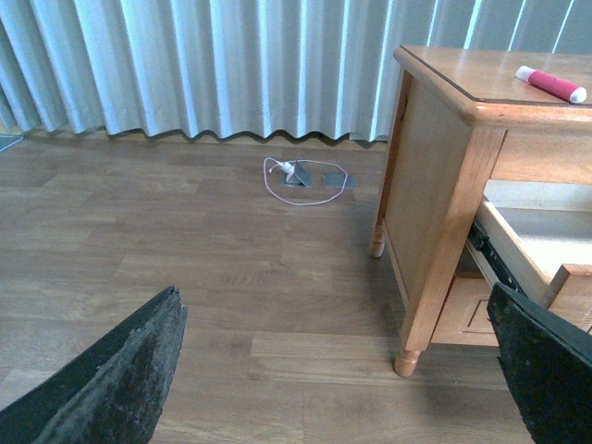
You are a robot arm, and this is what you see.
[request] fingertips—the marker near <572, 92> distance in centimeters? No need to be exact. Digits only.
[reply] 42
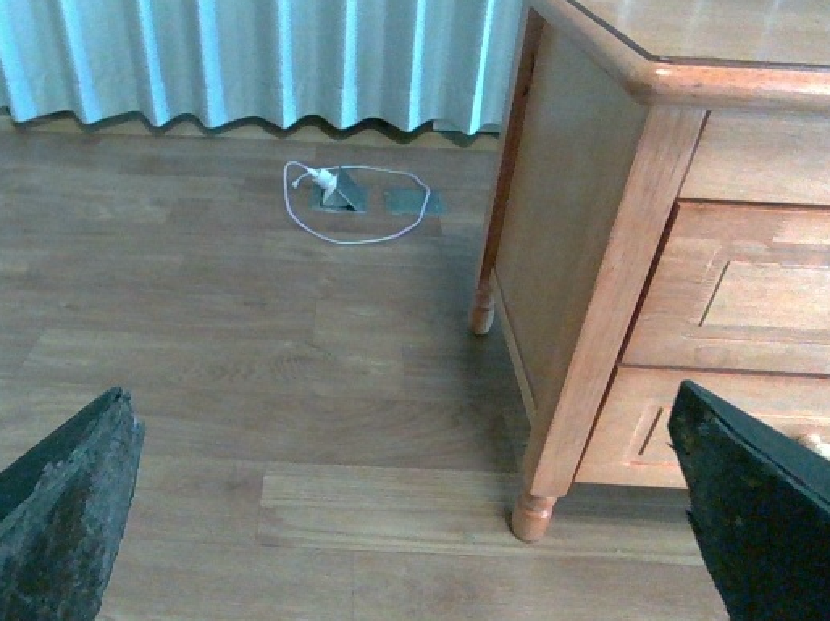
[request] fingertips—the honey-wood drawer near <756, 155> distance in centimeters? No need to be exact. Digits only.
[reply] 43
